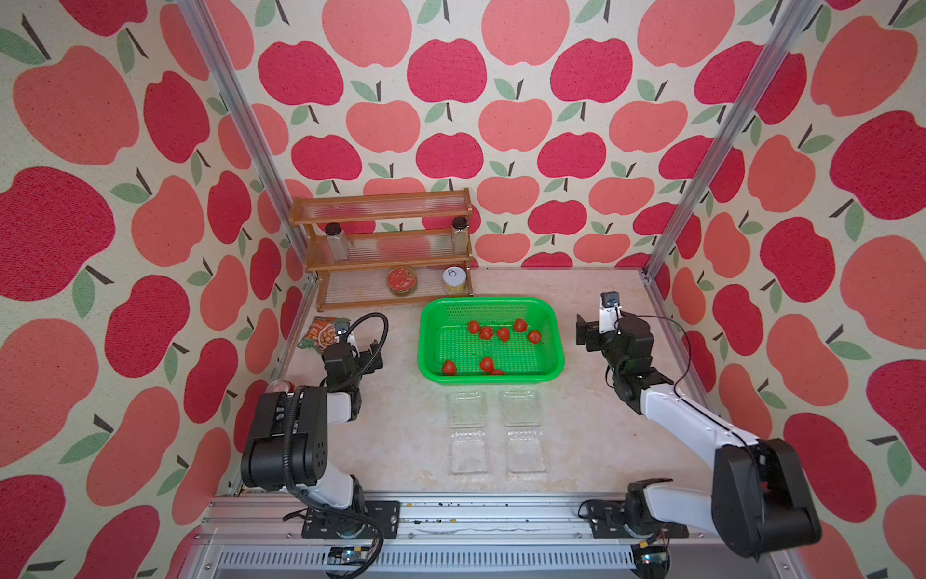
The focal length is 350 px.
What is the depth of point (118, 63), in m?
0.556
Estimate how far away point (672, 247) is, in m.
1.149
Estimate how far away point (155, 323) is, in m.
0.624
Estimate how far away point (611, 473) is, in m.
0.819
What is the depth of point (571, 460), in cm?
83.4
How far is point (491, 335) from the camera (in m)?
1.035
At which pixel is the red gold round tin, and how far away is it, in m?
(401, 281), 1.138 m
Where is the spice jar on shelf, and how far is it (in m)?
(460, 229), 1.002 m
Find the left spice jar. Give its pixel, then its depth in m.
(334, 232), 0.983 m
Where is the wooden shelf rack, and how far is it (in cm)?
(364, 250), 116.8 cm
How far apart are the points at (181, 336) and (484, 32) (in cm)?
88.7
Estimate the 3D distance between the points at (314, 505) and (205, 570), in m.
0.373
